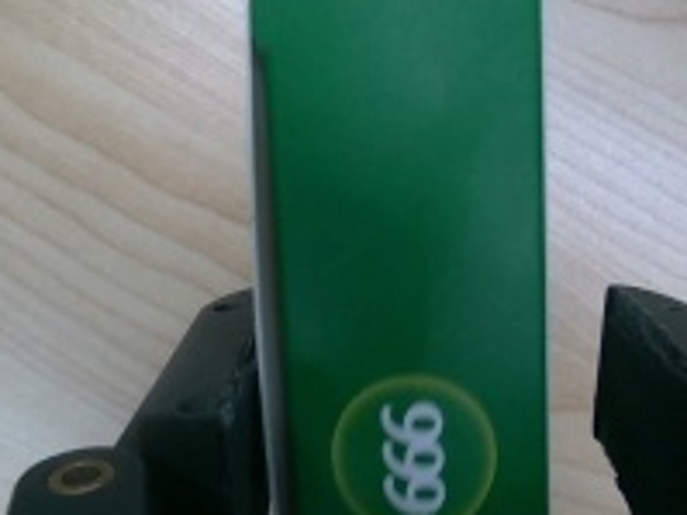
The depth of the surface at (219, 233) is 0.216 m.
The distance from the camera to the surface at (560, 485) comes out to 0.215 m.
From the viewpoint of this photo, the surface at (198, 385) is 0.078 m away.
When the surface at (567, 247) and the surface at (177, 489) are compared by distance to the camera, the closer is the surface at (177, 489).
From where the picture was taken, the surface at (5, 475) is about 0.223 m away.
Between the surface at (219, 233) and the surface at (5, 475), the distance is 0.097 m.
